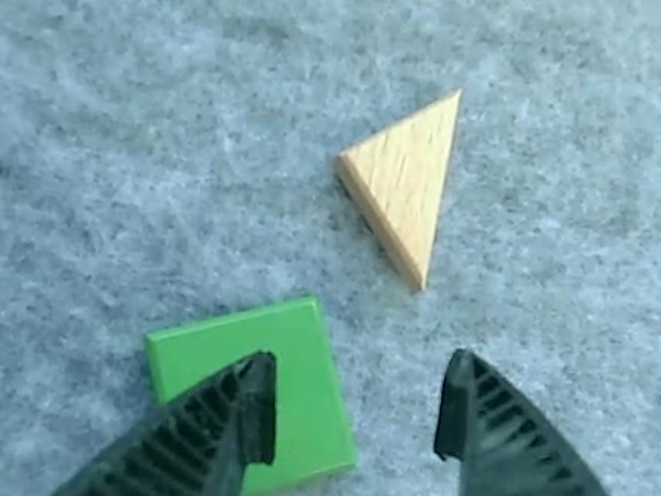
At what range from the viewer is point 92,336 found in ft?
0.452

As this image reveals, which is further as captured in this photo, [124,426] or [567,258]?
[567,258]

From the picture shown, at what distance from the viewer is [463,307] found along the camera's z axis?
0.158m

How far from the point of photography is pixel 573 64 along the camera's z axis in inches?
7.02

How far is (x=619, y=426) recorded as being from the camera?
6.32 inches

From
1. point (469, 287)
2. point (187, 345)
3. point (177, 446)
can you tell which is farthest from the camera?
point (469, 287)

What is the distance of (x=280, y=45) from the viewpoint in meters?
0.160

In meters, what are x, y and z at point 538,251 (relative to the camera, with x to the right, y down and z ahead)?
(0.049, 0.001, 0.165)

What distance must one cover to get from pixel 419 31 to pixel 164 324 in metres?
0.093

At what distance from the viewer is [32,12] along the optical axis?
0.148 meters

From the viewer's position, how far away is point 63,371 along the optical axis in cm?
13.5

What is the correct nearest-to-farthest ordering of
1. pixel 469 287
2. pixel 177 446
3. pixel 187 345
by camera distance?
pixel 177 446 < pixel 187 345 < pixel 469 287

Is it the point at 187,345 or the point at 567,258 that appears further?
the point at 567,258

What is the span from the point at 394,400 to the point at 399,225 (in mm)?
38

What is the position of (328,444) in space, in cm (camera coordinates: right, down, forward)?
(0.0, 3.9, 13.7)

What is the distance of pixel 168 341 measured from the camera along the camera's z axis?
0.439ft

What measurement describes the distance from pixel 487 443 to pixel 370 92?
0.094 metres

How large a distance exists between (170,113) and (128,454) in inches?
3.15

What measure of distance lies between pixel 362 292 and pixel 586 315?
0.055m

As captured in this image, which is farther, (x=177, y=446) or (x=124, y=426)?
(x=124, y=426)

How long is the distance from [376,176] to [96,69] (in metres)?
0.065

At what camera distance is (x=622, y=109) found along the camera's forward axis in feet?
0.586

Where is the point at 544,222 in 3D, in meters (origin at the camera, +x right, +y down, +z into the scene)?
(0.051, -0.006, 0.166)
